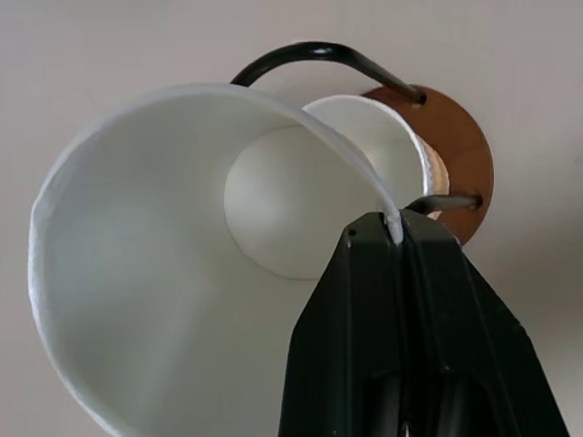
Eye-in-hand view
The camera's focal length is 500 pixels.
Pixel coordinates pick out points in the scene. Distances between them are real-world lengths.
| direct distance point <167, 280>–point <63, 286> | 3.3 cm |
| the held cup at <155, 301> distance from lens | 12.4 cm |
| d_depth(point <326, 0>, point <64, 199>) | 19.2 cm |
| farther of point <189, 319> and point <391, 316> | point <189, 319> |
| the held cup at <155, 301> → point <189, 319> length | 1.0 cm |
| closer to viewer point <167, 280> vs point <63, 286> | point <63, 286> |
